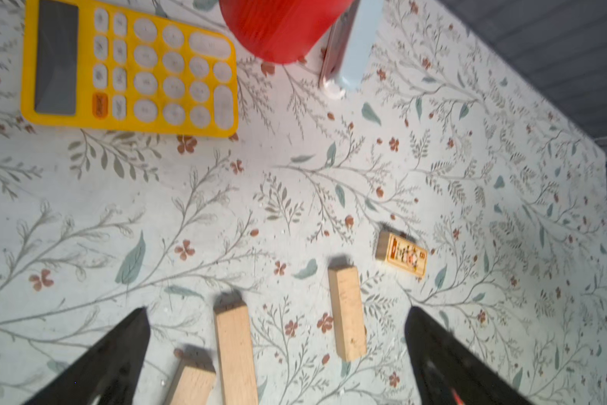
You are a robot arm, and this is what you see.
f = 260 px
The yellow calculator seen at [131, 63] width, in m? Approximately 0.086 m.
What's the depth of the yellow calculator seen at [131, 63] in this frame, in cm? Approximately 18.8 cm.
